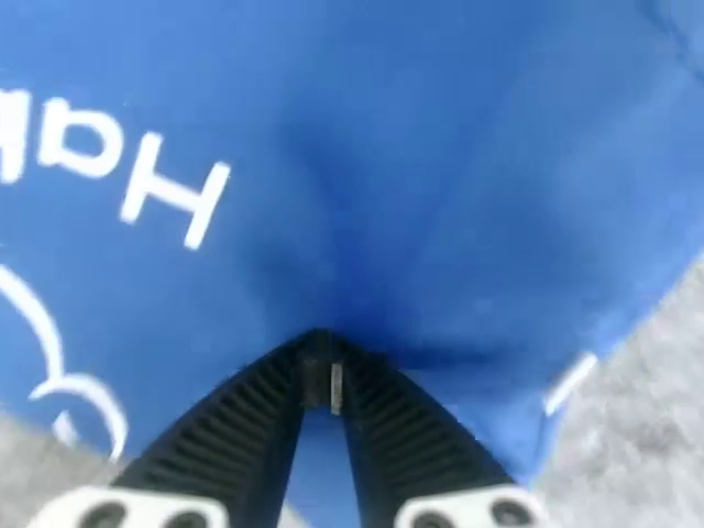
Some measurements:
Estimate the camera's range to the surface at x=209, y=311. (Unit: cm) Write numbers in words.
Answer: eleven centimetres
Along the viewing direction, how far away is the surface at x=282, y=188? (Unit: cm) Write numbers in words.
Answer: ten centimetres
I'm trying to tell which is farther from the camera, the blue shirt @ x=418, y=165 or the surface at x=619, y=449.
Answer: the surface at x=619, y=449
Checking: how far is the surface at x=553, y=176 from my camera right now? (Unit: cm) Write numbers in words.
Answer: ten centimetres
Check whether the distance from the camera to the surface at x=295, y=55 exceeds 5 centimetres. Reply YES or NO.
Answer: YES
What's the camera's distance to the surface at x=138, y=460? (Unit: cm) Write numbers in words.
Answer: nine centimetres
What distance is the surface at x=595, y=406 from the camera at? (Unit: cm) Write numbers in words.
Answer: fourteen centimetres
